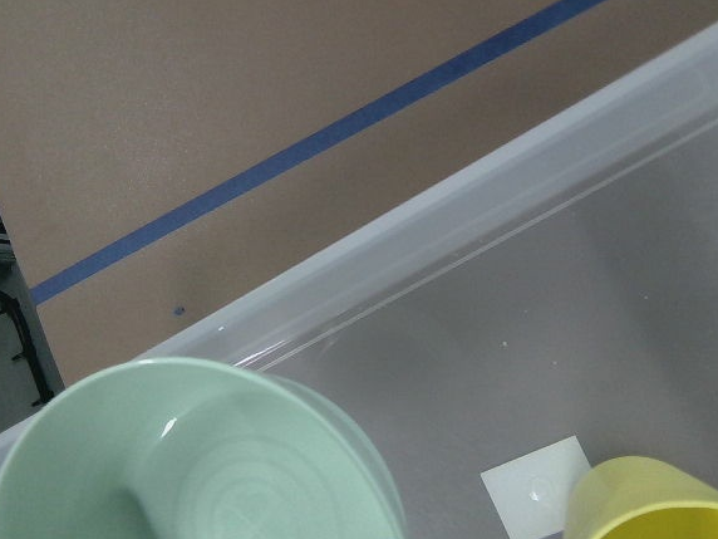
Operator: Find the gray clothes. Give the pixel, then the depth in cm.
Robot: I can't find the gray clothes in this picture.
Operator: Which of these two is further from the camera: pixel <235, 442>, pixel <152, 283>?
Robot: Pixel <152, 283>, I'd say.
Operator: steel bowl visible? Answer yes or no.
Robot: no
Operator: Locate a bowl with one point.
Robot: <178, 481>
